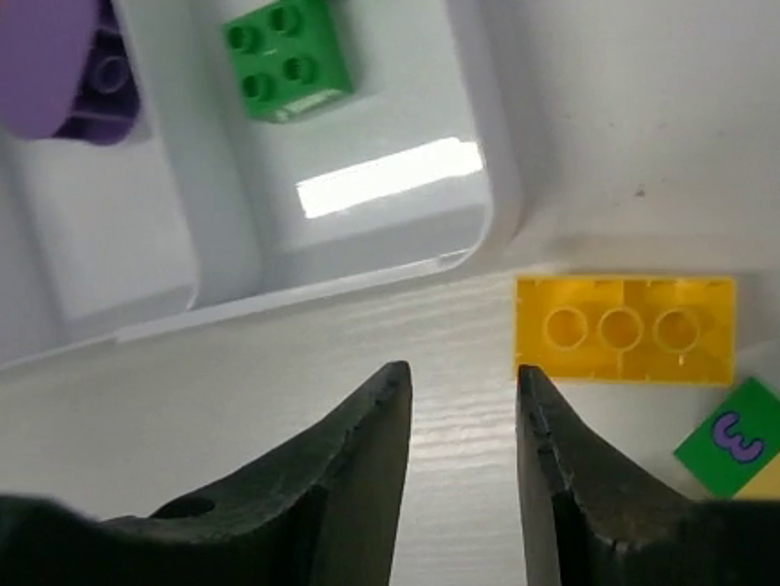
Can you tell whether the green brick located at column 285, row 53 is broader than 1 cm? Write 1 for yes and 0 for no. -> 1
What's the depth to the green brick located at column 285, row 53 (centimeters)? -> By my estimate, the green brick located at column 285, row 53 is 22.6 cm from the camera.
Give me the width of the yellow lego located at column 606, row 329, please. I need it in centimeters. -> In reality, the yellow lego located at column 606, row 329 is 3.1 cm wide.
